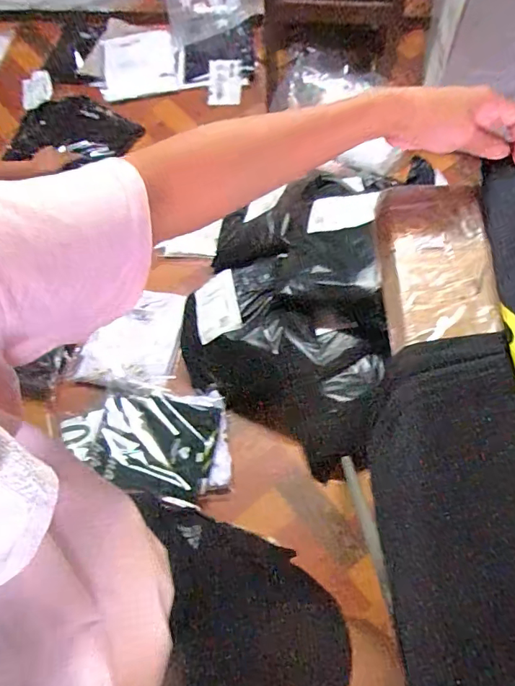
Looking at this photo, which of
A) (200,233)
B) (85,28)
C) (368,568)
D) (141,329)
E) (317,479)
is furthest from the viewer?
(85,28)

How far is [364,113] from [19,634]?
42.7 cm

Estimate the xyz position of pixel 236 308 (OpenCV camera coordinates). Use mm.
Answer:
(-44, -75, 1028)

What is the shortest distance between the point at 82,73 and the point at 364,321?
146.8 centimetres

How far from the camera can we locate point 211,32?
1754mm

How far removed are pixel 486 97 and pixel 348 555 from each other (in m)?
0.84

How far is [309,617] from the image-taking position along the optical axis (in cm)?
51.0

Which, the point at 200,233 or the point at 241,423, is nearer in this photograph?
the point at 241,423

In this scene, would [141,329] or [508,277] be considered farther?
[141,329]

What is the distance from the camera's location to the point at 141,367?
1.15 metres

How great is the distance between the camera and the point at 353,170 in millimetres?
1398

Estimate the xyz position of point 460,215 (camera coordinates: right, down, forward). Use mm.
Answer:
(180, -113, 424)

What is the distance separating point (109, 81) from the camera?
170.2 cm

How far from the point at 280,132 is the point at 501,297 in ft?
0.72

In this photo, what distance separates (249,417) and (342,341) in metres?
0.27

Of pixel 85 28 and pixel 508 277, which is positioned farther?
pixel 85 28

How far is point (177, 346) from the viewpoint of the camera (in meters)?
1.17

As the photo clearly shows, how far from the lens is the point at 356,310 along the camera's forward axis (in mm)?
993

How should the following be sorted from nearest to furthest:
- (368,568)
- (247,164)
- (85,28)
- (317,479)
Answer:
1. (247,164)
2. (368,568)
3. (317,479)
4. (85,28)

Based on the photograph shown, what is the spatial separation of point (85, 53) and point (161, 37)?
0.33 m

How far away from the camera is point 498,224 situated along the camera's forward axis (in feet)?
1.36

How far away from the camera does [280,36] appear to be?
5.098 ft

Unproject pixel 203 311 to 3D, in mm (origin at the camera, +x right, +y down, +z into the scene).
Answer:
(-117, -68, 1042)
